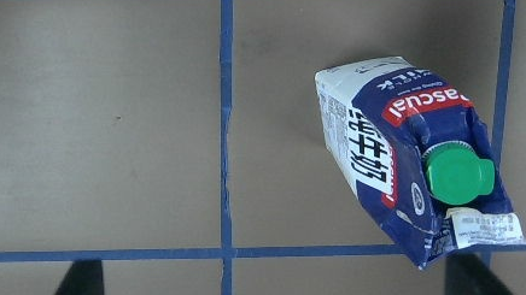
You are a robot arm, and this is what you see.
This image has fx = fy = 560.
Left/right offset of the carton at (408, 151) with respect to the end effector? Right by 84 millimetres.
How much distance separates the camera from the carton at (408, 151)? Approximately 302 millimetres.
